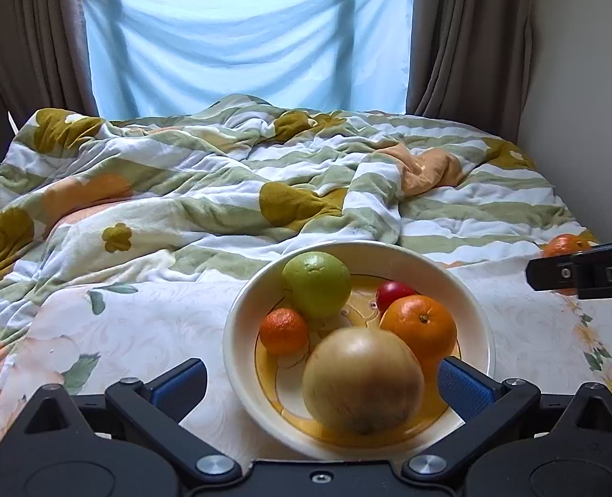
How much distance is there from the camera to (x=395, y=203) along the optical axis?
2.421ft

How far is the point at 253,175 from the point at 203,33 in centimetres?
87.4

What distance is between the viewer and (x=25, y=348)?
26.3 cm

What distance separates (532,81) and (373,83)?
636 millimetres

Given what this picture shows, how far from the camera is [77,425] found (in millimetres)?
66

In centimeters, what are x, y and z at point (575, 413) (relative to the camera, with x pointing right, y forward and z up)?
(6.7, 6.4, -4.0)

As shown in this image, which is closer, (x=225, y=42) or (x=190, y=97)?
(x=225, y=42)

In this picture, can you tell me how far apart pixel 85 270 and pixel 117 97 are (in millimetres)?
1065

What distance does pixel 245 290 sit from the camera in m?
0.276

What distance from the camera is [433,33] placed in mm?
1076

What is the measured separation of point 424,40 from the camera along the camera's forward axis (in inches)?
43.33

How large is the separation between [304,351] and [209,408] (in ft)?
0.276

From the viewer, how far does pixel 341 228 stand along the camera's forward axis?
59.0 cm

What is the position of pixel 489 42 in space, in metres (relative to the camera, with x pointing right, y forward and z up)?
(0.658, 1.045, 0.782)

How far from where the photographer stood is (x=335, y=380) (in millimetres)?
175

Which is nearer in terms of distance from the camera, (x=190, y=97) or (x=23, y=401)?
(x=23, y=401)

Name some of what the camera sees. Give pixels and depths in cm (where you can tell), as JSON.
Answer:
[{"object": "cream bowl", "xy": [244, 324], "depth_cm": 26.3}, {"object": "floral cloth", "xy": [138, 328], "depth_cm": 29.1}, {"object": "small mandarin", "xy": [284, 331], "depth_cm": 25.0}, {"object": "red plum", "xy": [395, 295]}, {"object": "green apple", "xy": [317, 285], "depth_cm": 26.4}, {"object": "large yellow pear", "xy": [363, 381]}]
